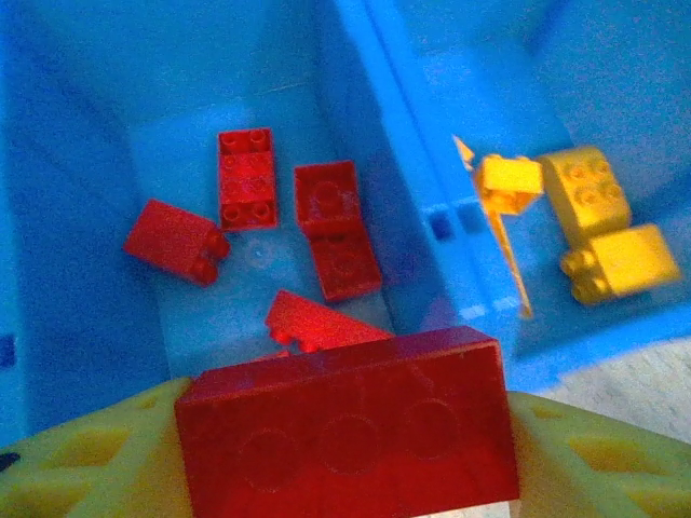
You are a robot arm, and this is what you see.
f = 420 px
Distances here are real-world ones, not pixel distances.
pixel <118, 237> to pixel <632, 341> straight line: 252 mm
real distance pixel <344, 202> to pixel <143, 78>: 142 mm
depth at pixel <632, 341>: 186 mm
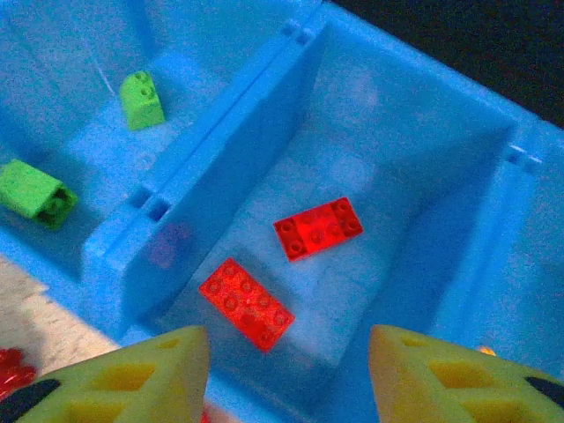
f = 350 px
pixel <547, 287> to pixel <397, 406> straight line: 291 mm
real distance pixel <115, 305> to pixel <278, 105>: 148 mm
depth at pixel <33, 32>: 214 mm
